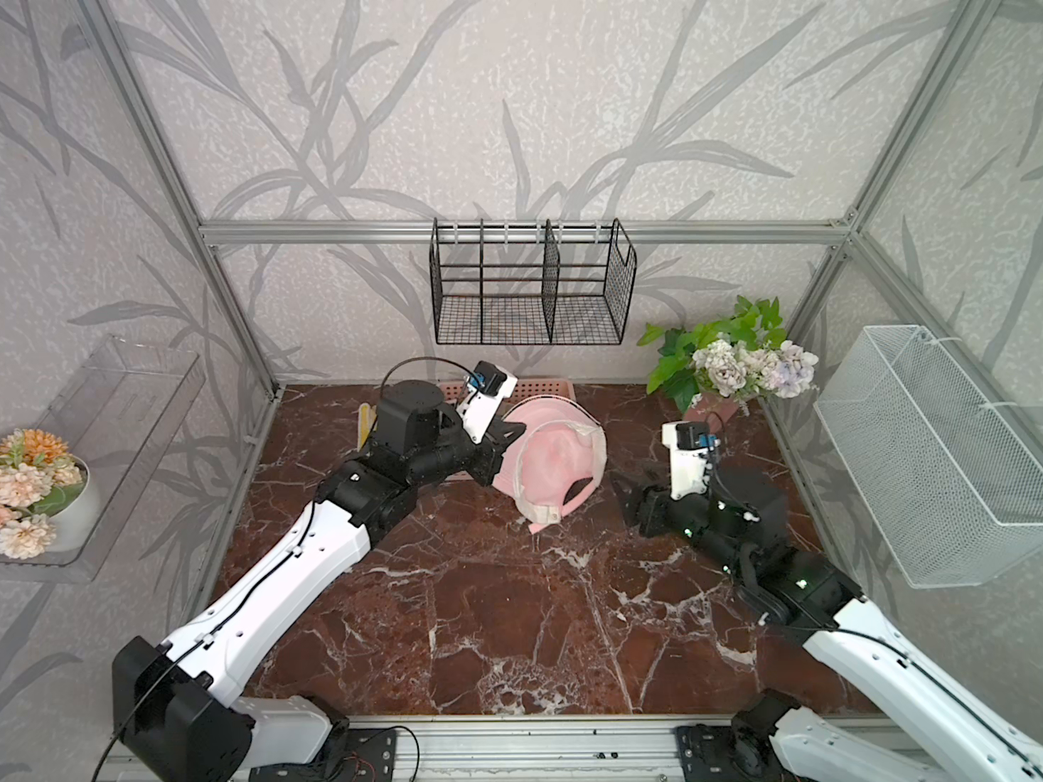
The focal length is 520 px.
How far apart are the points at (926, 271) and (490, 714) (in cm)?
96.8
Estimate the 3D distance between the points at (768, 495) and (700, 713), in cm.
47.4
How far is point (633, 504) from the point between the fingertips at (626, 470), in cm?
8.9
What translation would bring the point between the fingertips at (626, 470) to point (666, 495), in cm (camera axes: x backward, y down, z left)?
10.1, 2.2, -2.3
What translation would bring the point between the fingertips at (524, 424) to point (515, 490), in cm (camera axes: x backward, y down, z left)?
-7.4, 9.9, 1.0
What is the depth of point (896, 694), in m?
0.45
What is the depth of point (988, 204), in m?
0.72
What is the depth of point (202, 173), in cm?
89.3
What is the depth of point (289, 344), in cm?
118.3
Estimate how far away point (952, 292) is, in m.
0.78
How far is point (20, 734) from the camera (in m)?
0.63
